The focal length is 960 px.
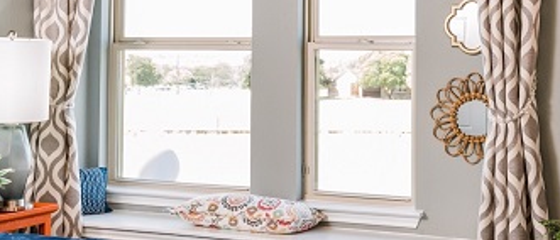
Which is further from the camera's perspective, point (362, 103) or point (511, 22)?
point (362, 103)

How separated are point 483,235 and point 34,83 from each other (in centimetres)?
194

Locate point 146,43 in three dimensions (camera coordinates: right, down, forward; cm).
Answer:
(-66, -38, 482)

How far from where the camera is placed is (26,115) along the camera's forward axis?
4048 mm

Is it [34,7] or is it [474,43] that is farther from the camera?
[34,7]

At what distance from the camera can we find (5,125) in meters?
4.23

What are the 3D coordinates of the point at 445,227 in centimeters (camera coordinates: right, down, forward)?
(70, 46, 406)

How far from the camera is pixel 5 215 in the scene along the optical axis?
3.94m

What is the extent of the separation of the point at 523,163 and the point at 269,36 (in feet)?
4.47

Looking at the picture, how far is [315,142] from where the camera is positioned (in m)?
4.42

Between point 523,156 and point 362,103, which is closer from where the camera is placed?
point 523,156

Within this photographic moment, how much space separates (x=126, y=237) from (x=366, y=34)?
143 centimetres

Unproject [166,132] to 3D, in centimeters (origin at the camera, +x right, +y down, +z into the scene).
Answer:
(-56, 6, 481)

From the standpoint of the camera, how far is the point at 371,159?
4.33 m

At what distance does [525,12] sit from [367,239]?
1.18 metres

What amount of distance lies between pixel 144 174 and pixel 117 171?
0.16 metres

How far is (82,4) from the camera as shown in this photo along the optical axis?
4526 mm

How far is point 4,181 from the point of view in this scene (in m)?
3.94

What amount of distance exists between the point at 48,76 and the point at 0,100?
249 millimetres

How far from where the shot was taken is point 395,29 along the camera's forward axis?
4.28m

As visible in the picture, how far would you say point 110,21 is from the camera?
4.91 m
